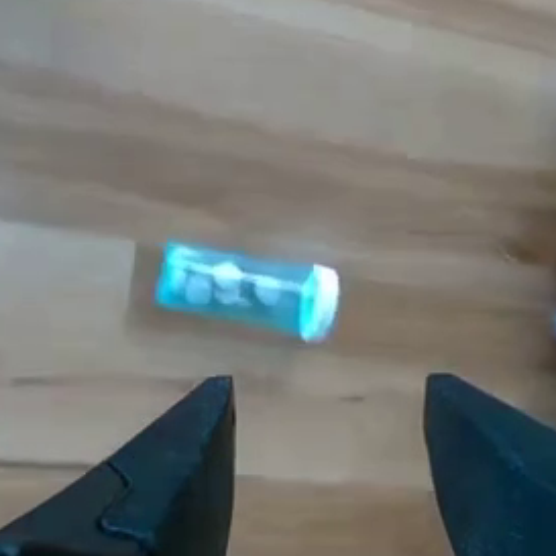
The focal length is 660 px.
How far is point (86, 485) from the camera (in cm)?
6.8
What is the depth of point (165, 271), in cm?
24.1
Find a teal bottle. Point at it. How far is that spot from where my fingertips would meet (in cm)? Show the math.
Where the fingertips would meet: pixel (341, 401), depth ≈ 10.9 cm
Teal bottle: pixel (247, 292), depth ≈ 25.1 cm
Forward = object depth - fingertip depth = 25.1 - 10.9 = 14.2 cm
Right of the fingertips ≈ -2.2 cm
Down from the fingertips ≈ -1.7 cm
Straight-line distance = √(forward² + right² + down²) = √(14.2² + (-2.2)² + (-1.7)²) = 14.5 cm
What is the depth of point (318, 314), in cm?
25.0
